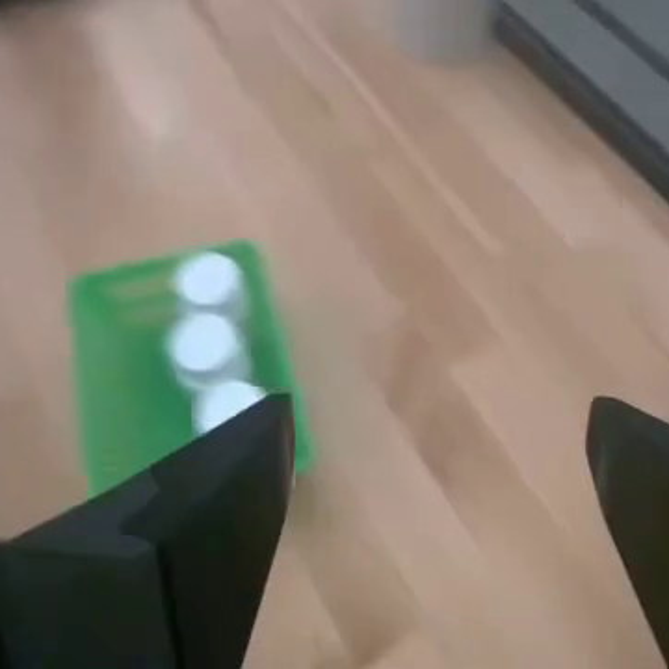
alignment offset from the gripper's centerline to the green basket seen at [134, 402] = left: 17 cm, down: 12 cm
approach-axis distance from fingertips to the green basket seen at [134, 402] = 25 cm
